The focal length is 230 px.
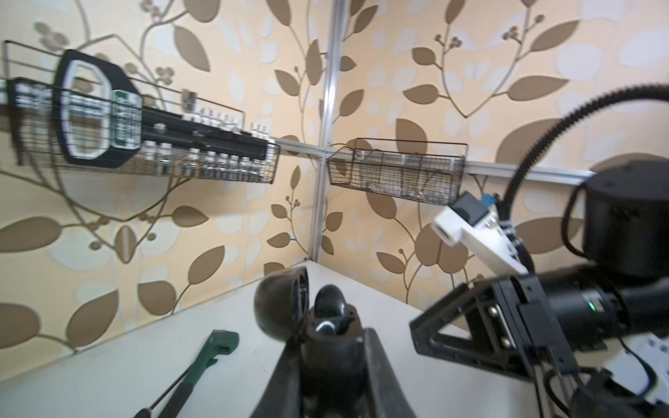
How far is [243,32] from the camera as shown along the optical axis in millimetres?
597

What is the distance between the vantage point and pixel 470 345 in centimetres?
19.1

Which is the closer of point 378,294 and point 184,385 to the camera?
point 184,385

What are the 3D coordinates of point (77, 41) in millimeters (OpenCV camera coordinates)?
(-418, -255, 380)

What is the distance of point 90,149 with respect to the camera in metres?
0.310

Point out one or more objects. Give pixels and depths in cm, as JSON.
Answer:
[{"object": "black charging case", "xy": [328, 340], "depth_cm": 6.7}]

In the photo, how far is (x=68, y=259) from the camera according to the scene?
417 millimetres

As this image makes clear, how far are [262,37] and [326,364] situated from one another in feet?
2.550

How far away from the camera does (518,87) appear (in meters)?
0.576

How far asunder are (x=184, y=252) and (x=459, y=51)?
0.880 m

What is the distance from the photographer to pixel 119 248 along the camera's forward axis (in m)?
0.473

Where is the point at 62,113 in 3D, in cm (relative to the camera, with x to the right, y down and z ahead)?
(-32.9, -10.8, 28.2)

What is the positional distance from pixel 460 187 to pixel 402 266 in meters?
0.300

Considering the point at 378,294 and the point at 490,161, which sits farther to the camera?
the point at 378,294

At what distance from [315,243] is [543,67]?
0.840 metres

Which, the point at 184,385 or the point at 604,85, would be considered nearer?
the point at 184,385

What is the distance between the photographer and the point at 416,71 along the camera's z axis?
0.712 m

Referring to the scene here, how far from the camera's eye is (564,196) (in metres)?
0.545
